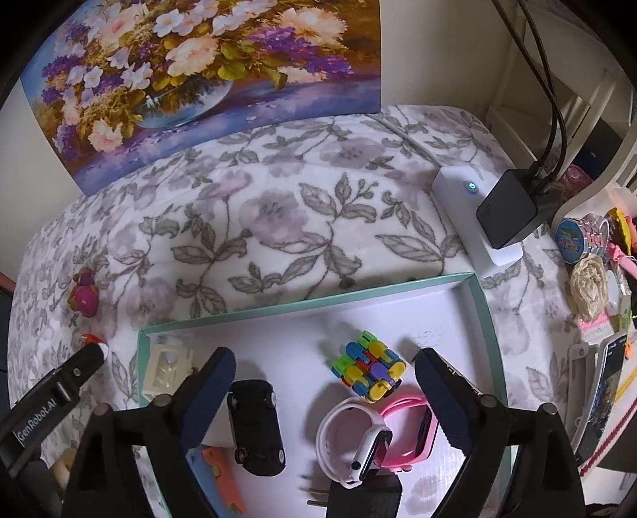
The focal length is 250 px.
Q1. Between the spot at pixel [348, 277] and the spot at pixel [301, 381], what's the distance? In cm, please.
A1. About 9.3 cm, straight-line.

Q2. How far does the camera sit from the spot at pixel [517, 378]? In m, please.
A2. The camera is 0.157 m from the spot at pixel [517, 378].

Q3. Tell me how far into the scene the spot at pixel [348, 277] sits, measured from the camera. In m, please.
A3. The spot at pixel [348, 277] sits about 0.205 m away.

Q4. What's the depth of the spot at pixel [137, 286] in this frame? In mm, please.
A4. Maybe 216 mm.

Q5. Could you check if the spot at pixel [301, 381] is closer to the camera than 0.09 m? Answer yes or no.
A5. No

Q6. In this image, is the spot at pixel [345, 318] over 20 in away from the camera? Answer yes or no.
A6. No

